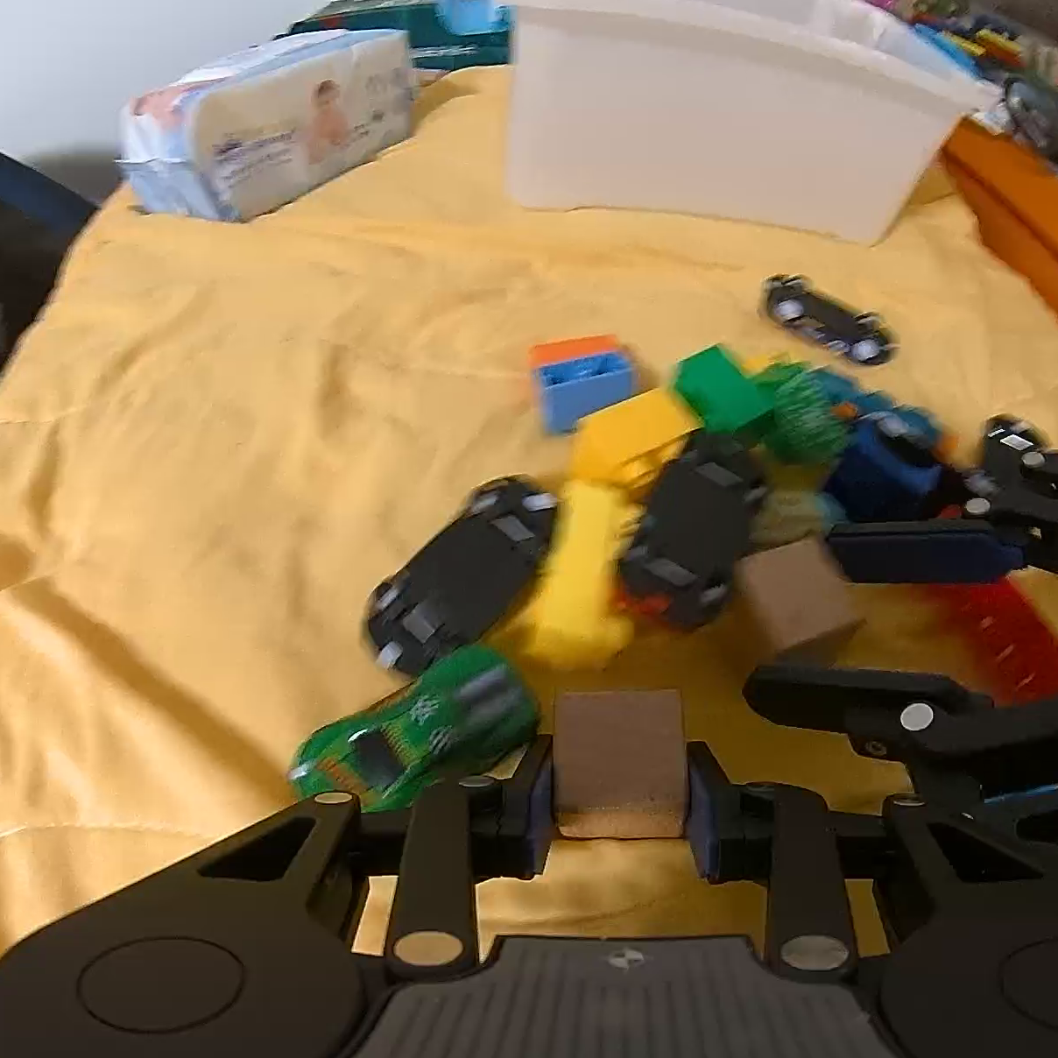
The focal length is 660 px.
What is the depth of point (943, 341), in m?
0.285
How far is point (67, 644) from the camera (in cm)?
14.4
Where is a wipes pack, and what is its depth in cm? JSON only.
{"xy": [271, 154], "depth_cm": 25.1}
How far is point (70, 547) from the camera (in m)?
0.166
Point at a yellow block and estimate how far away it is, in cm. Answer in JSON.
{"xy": [581, 581], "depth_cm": 16.7}
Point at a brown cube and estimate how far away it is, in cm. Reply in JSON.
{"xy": [616, 756], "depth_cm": 13.5}
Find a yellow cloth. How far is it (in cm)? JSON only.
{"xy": [227, 424], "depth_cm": 19.8}
